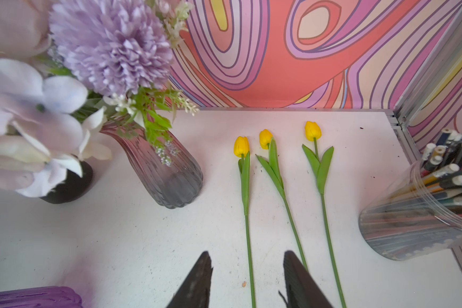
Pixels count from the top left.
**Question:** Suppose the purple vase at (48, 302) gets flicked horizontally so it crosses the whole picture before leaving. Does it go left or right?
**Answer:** right

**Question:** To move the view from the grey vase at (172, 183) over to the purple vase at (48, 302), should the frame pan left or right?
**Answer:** left

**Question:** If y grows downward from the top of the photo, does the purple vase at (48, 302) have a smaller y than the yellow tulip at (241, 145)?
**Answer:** no

